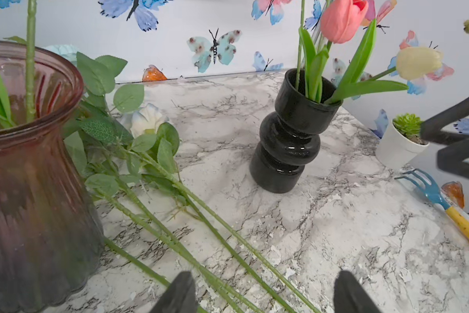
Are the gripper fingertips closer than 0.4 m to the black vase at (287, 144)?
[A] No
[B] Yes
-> B
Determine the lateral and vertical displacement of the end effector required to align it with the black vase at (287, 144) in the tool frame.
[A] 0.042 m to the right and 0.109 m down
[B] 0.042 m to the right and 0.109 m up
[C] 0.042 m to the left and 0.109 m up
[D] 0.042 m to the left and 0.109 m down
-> A
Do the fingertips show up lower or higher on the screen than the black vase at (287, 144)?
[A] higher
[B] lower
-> B
